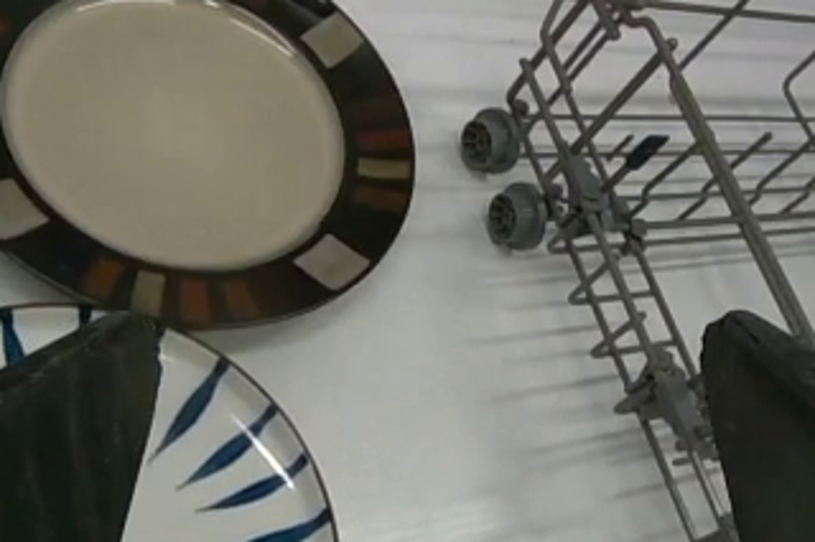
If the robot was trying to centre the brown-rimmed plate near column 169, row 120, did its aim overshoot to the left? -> no
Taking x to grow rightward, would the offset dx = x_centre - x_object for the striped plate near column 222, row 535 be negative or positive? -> positive
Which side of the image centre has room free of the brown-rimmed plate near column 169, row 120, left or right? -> right
